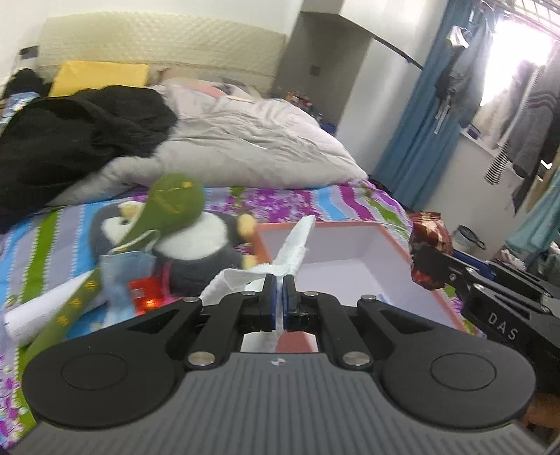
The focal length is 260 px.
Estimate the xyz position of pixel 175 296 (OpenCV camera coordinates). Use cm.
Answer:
(-17.0, 12.5, 39.1)

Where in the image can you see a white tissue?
(295, 241)

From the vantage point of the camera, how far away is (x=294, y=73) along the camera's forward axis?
6.178 feet

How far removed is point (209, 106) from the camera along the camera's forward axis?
1007mm

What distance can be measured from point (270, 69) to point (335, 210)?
151.4 centimetres

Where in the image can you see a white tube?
(42, 307)

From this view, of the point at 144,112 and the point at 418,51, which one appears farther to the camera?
the point at 418,51

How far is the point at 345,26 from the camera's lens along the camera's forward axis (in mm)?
1481

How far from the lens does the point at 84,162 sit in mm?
447

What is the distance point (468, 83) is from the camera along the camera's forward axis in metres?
0.985

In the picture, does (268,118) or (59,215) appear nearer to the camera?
(59,215)

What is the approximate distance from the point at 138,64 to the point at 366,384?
188.7 cm

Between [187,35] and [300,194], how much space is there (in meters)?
1.458

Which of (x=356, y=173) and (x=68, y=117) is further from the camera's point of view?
(x=356, y=173)

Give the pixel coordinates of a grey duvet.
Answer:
[259, 139]

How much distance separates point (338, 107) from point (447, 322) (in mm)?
1829

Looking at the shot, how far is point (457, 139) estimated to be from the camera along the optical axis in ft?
5.887

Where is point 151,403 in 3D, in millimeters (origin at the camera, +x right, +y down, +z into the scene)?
(-27, 39, 40)

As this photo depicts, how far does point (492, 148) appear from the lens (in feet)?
3.750

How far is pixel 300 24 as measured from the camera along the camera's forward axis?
1.601m

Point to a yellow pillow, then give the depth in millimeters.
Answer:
[101, 75], 1112 millimeters

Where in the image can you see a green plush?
(172, 206)
